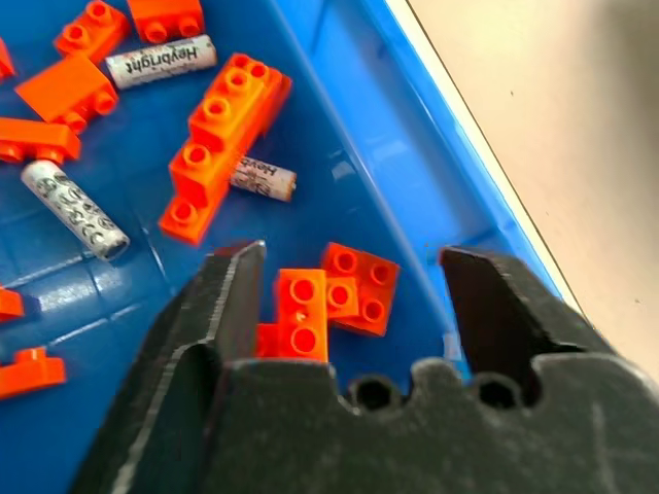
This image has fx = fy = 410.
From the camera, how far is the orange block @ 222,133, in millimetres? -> About 157 millimeters
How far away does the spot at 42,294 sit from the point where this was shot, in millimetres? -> About 157 millimeters
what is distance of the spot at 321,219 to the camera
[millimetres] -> About 184 millimeters
